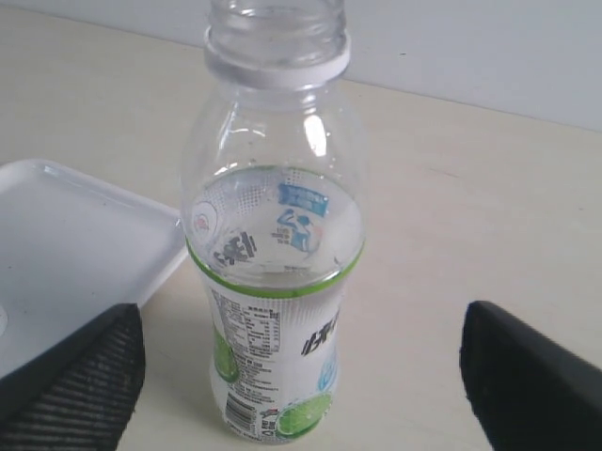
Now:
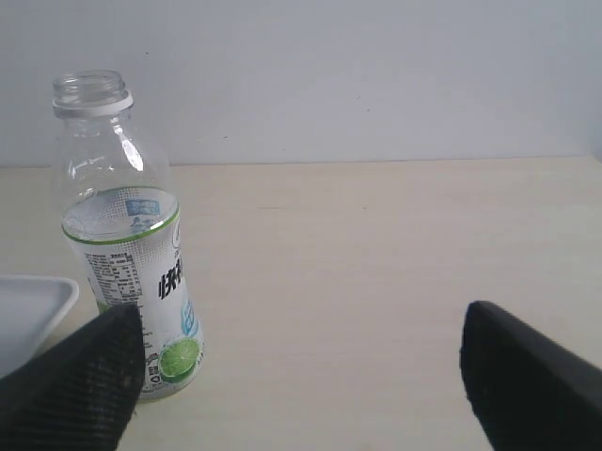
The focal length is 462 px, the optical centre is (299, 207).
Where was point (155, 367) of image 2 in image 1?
[271, 423]
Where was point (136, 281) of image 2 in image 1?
[276, 338]
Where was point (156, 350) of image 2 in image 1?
[277, 407]
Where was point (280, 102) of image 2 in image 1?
[498, 25]
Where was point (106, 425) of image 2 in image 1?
on the gripper
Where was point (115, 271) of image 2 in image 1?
[248, 321]
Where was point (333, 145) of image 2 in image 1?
[550, 99]
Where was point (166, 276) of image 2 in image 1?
[317, 333]
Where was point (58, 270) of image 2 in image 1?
[180, 196]
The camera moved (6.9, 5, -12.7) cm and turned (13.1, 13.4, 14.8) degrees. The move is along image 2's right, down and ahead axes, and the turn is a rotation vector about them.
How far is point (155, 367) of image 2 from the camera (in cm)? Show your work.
Match in image 1: (271, 423)
Lens distortion: small
Without the rotation = (271, 423) rotated by (-13.1, -13.4, -14.8) degrees = (230, 594)
Parallax in y = 594 - 367 = 227 px
Pixels from centre = 594 - 207 = 387 px
Depth = (focal length * move down - pixels from centre * move ahead) / parallax = (462 * 5 - 387 * (-12.7)) / 227 = (2310 - (-4914.9)) / 227 = 7224.9 / 227 = 31.8 cm
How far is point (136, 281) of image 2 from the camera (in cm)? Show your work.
Match in image 1: (276, 338)
Lens distortion: small
Without the rotation = (276, 338) rotated by (-13.1, -13.4, -14.8) degrees = (212, 485)
Parallax in y = 485 - 281 = 204 px
Pixels from centre = 485 - 207 = 278 px
Depth = (focal length * move down - pixels from centre * move ahead) / parallax = (462 * 5 - 278 * (-12.7)) / 204 = (2310 - (-3530.6)) / 204 = 5840.6 / 204 = 28.6 cm
